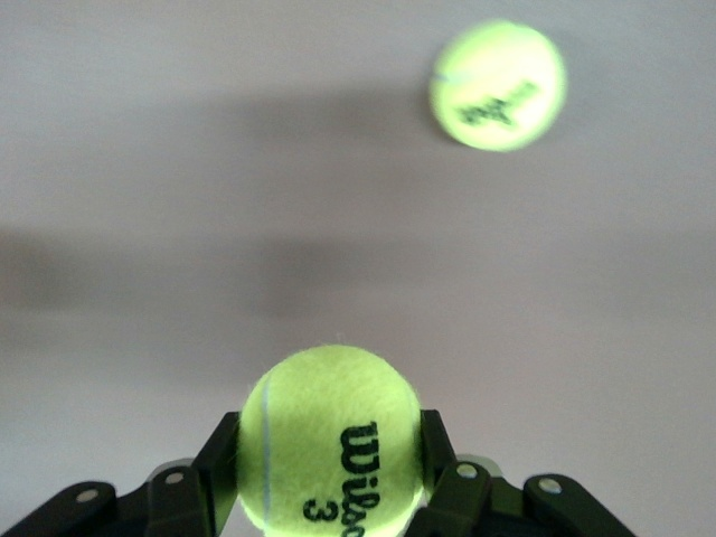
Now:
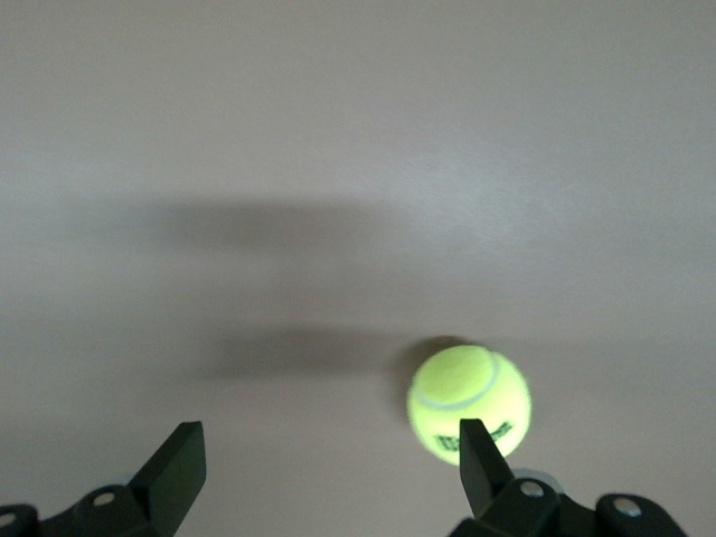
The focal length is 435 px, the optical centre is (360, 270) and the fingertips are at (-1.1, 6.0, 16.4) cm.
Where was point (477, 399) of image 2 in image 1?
[497, 60]
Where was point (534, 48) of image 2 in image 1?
out of view
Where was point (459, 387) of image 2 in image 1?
[477, 50]
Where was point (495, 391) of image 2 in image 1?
[515, 45]
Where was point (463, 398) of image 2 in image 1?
[482, 60]
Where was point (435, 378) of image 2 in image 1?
[454, 54]
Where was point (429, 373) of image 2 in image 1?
[447, 52]
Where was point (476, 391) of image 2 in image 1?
[495, 48]
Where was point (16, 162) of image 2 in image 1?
out of view
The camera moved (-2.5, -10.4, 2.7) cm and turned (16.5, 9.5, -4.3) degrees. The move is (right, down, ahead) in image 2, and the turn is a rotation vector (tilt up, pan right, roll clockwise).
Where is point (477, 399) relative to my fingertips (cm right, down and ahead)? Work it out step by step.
In image 1: (497, 60)
Lens distortion: small
Without the rotation = (497, 60) rotated by (-16.5, -9.5, 4.3) degrees = (422, 211)
Disparity in y = 211 - 399 = -188 px
Pixels from centre = 211 - 270 = -59 px
Depth = (focal length × move down - pixels from centre × move ahead) / disparity = (435 × (-10.4) - (-59) × 2.7) / (-188) = (-4524 - (-159.3)) / (-188) = -4364.7 / (-188) = 23.2 cm
Right of the camera = (x - centre x) × depth / focal length = (477 - 360) × 23.2 / 435 = 6.2 cm
Down from the camera = (y - centre y) × depth / focal length = (399 - 270) × 23.2 / 435 = 6.9 cm
Offset = (right, down, depth) - fingertips = (6.2, 6.9, 23.2) - (-1.1, 6.0, 16.4) = (7.3, 0.9, 6.8) cm
Between the fingers? no
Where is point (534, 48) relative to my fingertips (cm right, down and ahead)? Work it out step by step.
In image 1: out of view, so can't triangulate
Depth ≈ 25.8 cm
Right of the camera ≈ 10.4 cm
Down from the camera ≈ -13.3 cm
Offset = (right, down, depth) - fingertips = (10.4, -13.3, 25.8) - (-1.1, 6.0, 16.4) = (11.5, -19.3, 9.4) cm
Between the fingers? no
